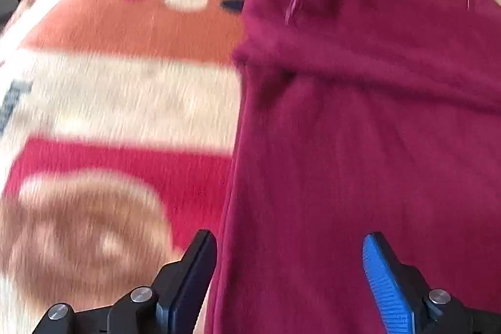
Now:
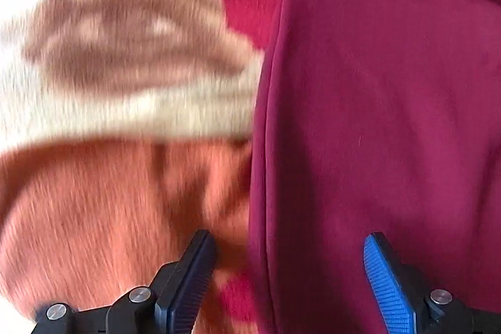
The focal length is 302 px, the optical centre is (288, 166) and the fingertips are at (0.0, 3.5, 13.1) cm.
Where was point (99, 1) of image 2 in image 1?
[47, 209]
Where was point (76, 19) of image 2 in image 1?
[31, 228]
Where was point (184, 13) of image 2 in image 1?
[129, 228]
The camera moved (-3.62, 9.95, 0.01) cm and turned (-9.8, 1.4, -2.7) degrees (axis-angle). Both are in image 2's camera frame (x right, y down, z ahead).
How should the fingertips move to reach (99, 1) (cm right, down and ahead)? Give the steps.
In image 1: (47, 209)
Lens distortion: too large to triangulate
Depth ~ 14.5 cm
Right of the camera ~ -12.2 cm
Down from the camera ~ -10.7 cm
Offset = (right, down, depth) - fingertips = (-12.2, -10.7, 14.5) - (0.0, 3.5, 13.1) = (-12.2, -14.2, 1.4) cm
Between the fingers? no
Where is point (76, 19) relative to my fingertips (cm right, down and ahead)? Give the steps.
In image 1: (31, 228)
Lens distortion: too large to triangulate
Depth ~ 13.8 cm
Right of the camera ~ -13.3 cm
Down from the camera ~ -9.3 cm
Offset = (right, down, depth) - fingertips = (-13.3, -9.3, 13.8) - (0.0, 3.5, 13.1) = (-13.3, -12.8, 0.7) cm
Between the fingers? no
